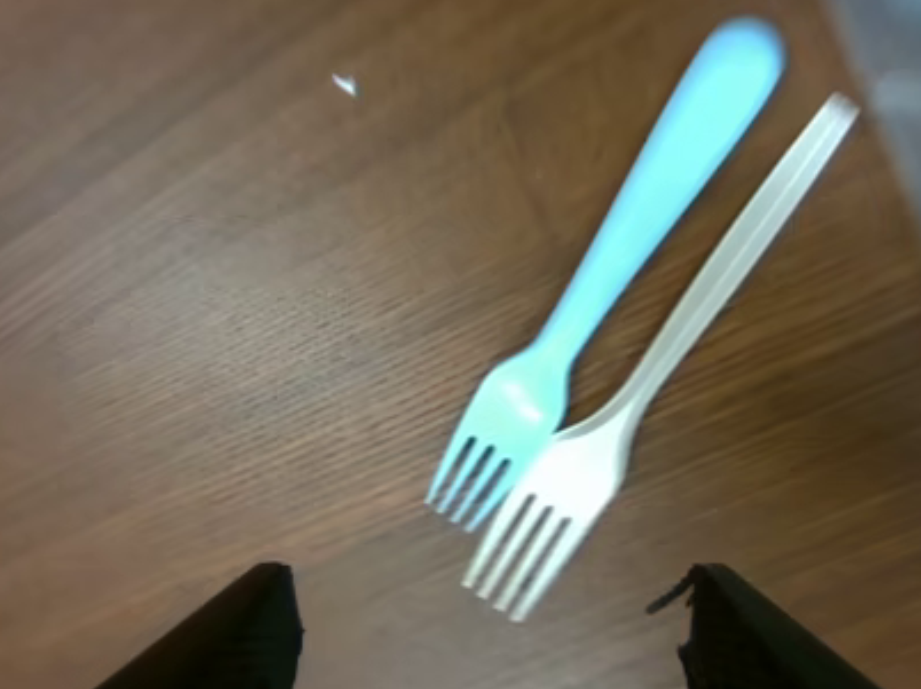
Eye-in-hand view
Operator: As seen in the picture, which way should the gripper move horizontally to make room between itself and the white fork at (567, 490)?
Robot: Left
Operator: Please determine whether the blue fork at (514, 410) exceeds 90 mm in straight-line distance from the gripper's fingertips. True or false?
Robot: True
